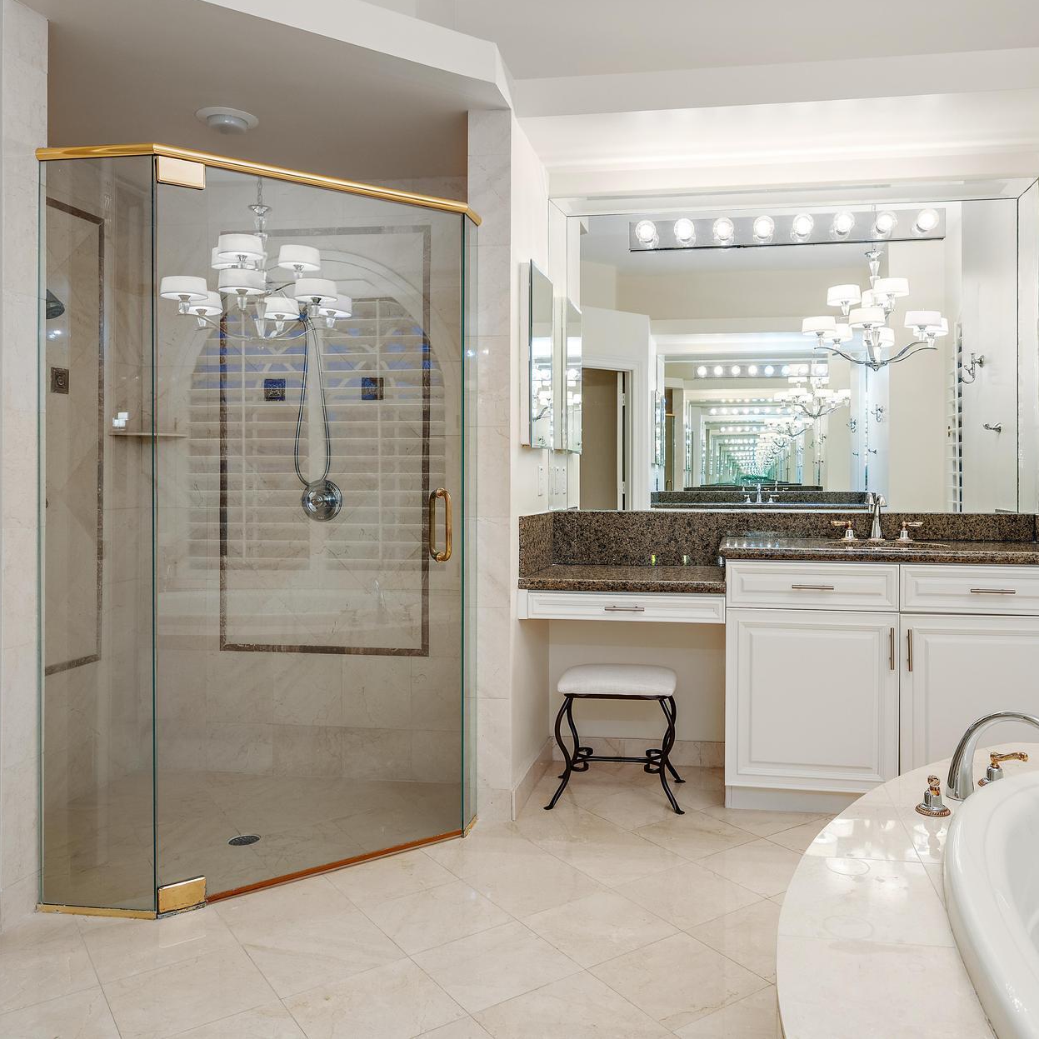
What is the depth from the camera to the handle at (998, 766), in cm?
207.7
